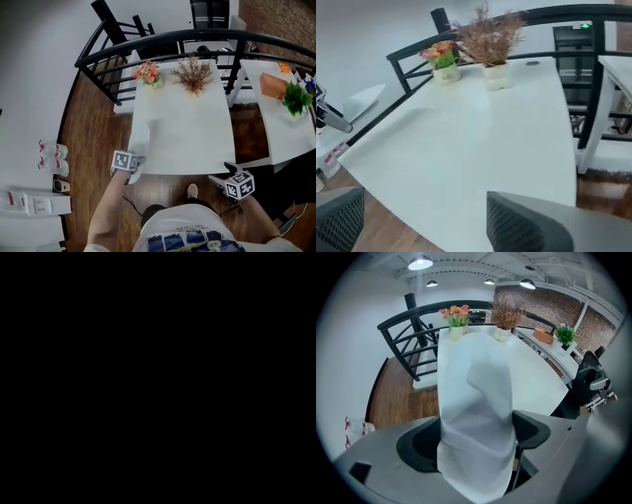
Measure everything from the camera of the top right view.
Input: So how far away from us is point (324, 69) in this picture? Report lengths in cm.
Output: I'd estimate 125.9 cm.
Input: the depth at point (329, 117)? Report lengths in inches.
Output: About 8.8 in.
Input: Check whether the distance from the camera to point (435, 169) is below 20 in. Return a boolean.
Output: True
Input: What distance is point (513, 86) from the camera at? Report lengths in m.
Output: It's about 0.498 m away.
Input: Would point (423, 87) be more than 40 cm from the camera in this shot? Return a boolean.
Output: True
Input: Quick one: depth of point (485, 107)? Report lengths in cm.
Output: The depth is 42.9 cm.
